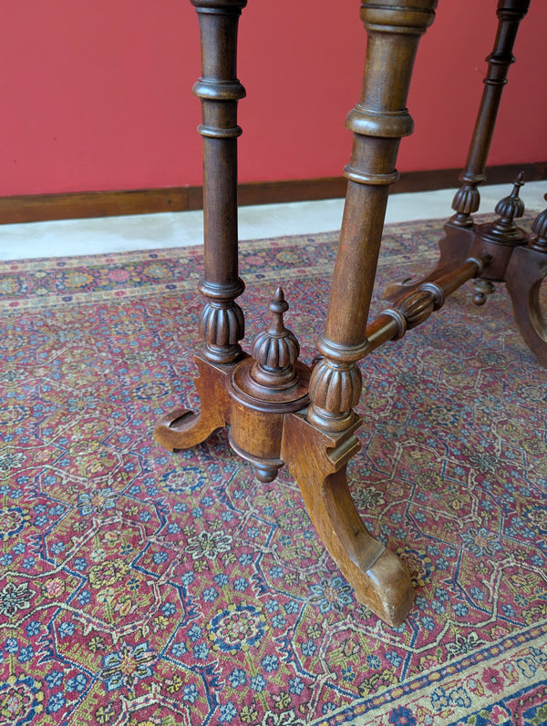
Do you think point (525,485) or point (11,613) is closer to the camera?
point (11,613)

Do you think point (469,592) or point (477,475) is closer to the camera?
point (469,592)

quick q: the fluted finial near (275,349) under 57 inches from the cam? Write 1 for yes and 0 for no.
1

What is the distance between the camera and the scroll foot near (344,516)?
roughly 32.0 inches

how far the fluted finial near (275,349) from the scroll foot near (344,516)
roughly 8.2 inches

Q: distance between point (11,613) and point (525,485)?
roughly 26.9 inches

